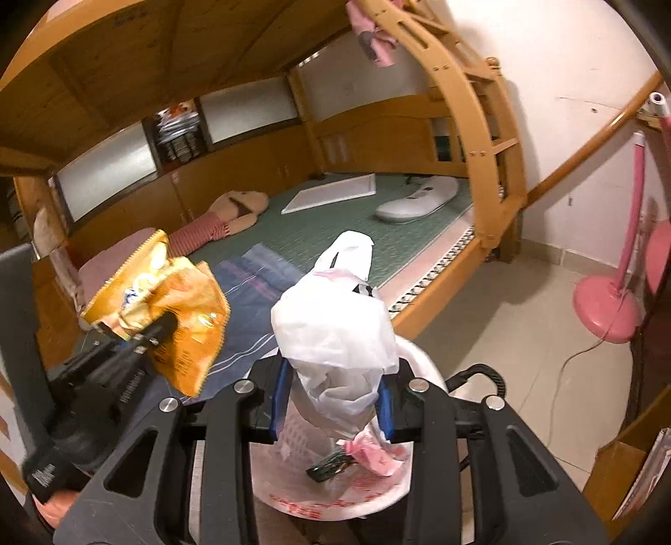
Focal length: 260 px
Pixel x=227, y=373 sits 45.9 centimetres from the camera.
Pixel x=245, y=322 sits 59.5 centimetres from the camera.
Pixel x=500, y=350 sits 70.2 centimetres from the camera.
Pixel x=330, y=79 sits 139.8 centimetres from the camera.
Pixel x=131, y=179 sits 121.9 centimetres from the camera.
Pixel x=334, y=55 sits 124.1 centimetres from the camera.
